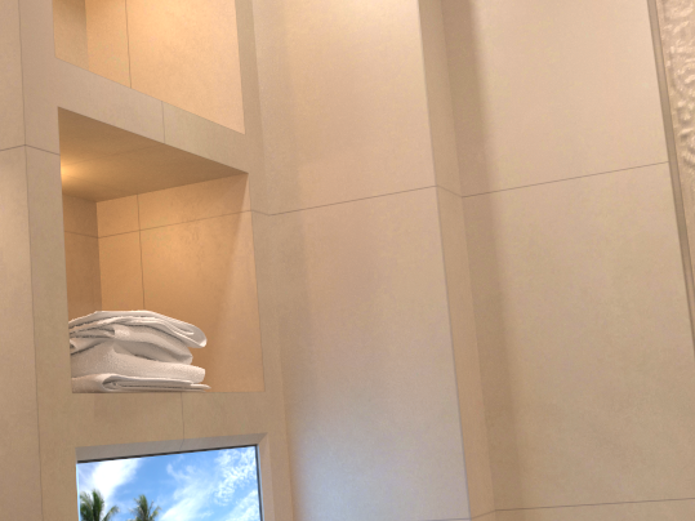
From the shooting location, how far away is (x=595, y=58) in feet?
7.50

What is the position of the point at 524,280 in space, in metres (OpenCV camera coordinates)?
(0.36, 0.04, 2.30)

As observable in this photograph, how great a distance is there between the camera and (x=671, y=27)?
226 centimetres

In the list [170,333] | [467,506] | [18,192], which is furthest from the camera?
[467,506]

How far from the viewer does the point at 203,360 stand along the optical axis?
233 centimetres

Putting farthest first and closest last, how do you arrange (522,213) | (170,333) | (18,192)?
(522,213) → (170,333) → (18,192)

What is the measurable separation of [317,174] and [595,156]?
56cm

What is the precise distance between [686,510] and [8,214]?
4.35ft

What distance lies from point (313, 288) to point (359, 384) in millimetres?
220

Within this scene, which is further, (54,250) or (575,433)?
(575,433)

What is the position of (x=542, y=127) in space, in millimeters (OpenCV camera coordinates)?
(396, -271, 2316)

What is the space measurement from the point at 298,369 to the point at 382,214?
357mm

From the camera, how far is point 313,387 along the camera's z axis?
2301 millimetres

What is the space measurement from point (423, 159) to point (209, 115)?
466 millimetres

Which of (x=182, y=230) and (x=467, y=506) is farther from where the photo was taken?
(x=182, y=230)

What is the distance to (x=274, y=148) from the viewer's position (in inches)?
94.3

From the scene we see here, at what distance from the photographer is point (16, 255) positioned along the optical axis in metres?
1.68

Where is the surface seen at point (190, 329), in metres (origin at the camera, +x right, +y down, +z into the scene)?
(-0.29, 0.13, 2.10)

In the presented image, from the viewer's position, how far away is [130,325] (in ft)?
6.27

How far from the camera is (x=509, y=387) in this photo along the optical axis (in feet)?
7.51

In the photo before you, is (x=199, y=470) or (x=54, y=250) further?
(x=199, y=470)

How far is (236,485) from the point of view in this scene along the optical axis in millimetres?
2148

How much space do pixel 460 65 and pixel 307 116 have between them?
0.34 meters
